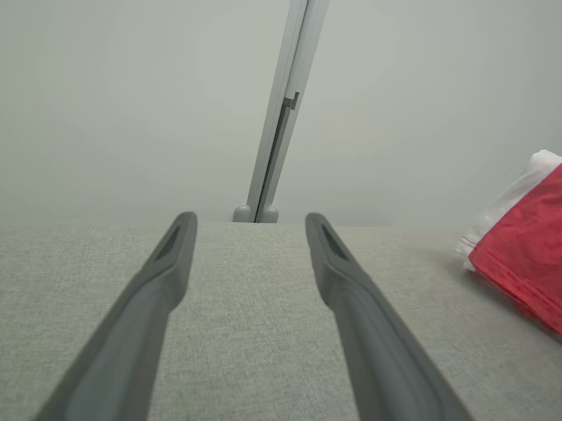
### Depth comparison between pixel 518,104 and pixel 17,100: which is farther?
Pixel 518,104

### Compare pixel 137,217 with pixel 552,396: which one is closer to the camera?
Pixel 552,396

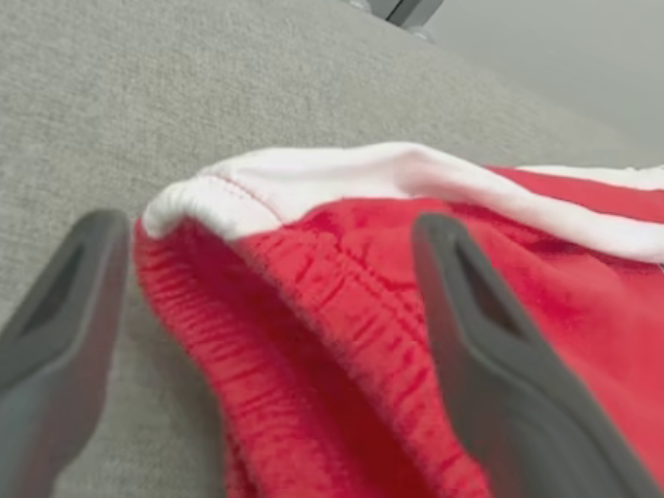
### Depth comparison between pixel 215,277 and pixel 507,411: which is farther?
Pixel 215,277

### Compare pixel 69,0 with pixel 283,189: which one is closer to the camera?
Pixel 283,189

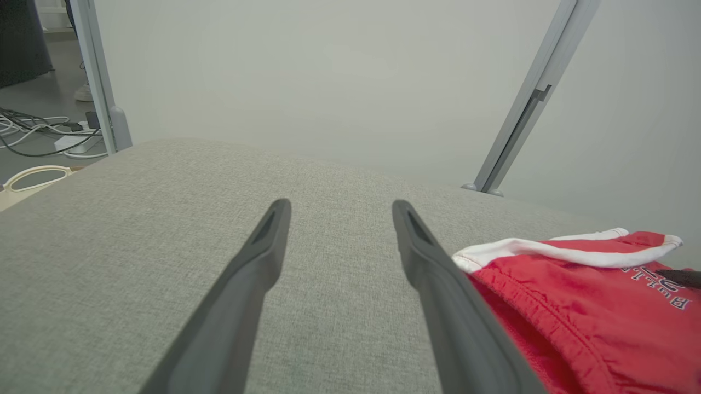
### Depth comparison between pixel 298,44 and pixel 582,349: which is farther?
Pixel 298,44

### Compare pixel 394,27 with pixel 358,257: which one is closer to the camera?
Pixel 358,257

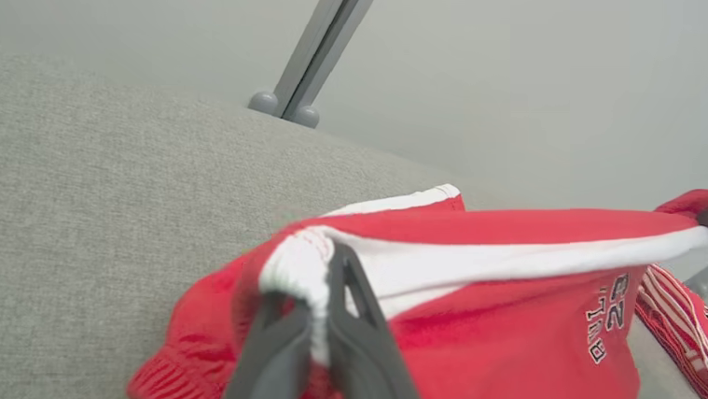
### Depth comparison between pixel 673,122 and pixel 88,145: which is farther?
Pixel 673,122

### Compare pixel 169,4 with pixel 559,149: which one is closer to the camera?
Pixel 169,4

